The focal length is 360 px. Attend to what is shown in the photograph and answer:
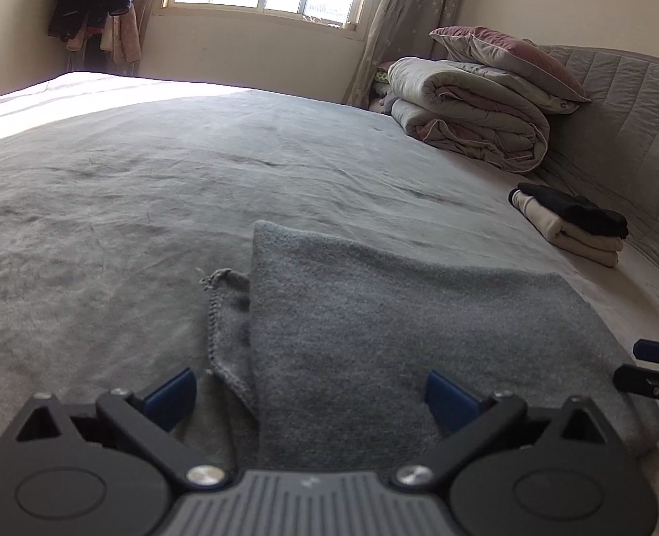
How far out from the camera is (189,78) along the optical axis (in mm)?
2053

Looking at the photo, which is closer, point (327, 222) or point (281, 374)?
point (281, 374)

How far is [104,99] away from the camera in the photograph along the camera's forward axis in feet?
2.314

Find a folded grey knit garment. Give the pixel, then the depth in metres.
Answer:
(386, 333), 0.162 metres

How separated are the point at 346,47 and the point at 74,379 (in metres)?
2.571

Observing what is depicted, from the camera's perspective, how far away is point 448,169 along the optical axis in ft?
2.376

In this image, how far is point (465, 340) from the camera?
6.94 inches

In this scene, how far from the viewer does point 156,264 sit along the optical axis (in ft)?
0.689

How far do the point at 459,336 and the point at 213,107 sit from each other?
2.633ft

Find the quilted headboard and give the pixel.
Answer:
(625, 107)

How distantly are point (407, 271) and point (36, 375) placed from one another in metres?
0.215

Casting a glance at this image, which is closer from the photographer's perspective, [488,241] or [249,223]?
[249,223]

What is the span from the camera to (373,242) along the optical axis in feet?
1.040

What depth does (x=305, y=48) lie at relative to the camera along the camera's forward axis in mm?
2111

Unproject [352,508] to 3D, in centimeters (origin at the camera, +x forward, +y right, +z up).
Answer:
(5.2, 0.5, -4.2)

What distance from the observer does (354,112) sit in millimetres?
1250

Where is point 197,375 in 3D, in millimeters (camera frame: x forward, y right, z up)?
(150, -60, -48)

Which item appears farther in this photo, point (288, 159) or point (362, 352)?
point (288, 159)

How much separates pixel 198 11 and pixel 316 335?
2.591 meters
